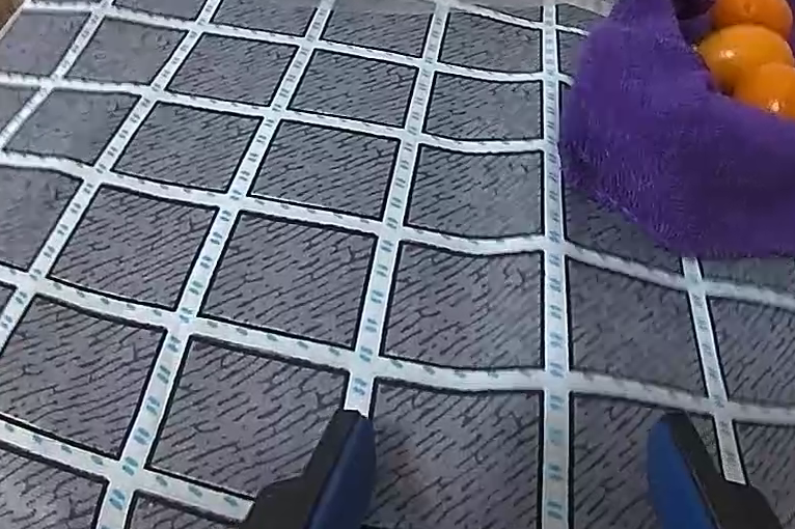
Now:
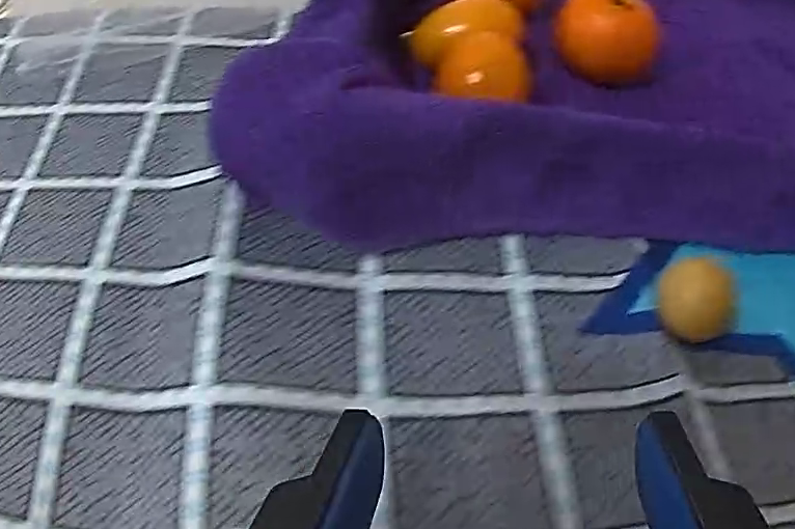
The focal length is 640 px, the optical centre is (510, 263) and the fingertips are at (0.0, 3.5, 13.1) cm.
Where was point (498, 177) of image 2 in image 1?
out of view
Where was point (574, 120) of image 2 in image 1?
out of view
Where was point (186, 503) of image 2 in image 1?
[550, 501]
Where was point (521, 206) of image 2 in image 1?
out of view
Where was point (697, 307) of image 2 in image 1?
out of view
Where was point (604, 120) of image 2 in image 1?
out of view
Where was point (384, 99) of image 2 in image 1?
[736, 109]
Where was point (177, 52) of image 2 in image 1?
[444, 13]
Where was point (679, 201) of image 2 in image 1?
out of view
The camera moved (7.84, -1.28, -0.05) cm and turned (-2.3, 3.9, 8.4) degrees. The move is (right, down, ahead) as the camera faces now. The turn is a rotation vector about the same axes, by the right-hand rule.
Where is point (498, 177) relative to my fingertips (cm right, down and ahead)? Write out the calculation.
Same point in image 1: out of view, so can't triangulate
Estimated depth ≈ 18.1 cm
Right of the camera = (x − centre x) × depth ÷ focal length = (498 − 510) × 18.1 ÷ 640 = -0.3 cm
Down from the camera = (y − centre y) × depth ÷ focal length = (177 − 263) × 18.1 ÷ 640 = -2.4 cm
Offset = (right, down, depth) − fingertips = (-0.3, -2.4, 18.1) − (0.0, 3.5, 13.1) = (-0.3, -5.9, 5.0) cm
Would closing now pinch that exact spot? no
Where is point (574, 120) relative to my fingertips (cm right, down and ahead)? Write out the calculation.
Same point in image 1: out of view, so can't triangulate
Estimated depth ≈ 17.7 cm
Right of the camera = (x − centre x) × depth ÷ focal length = (574 − 510) × 17.7 ÷ 640 = 1.8 cm
Down from the camera = (y − centre y) × depth ÷ focal length = (120 − 263) × 17.7 ÷ 640 = -4.0 cm
Offset = (right, down, depth) − fingertips = (1.8, -4.0, 17.7) − (0.0, 3.5, 13.1) = (1.8, -7.5, 4.6) cm
Would closing now pinch that exact spot? no
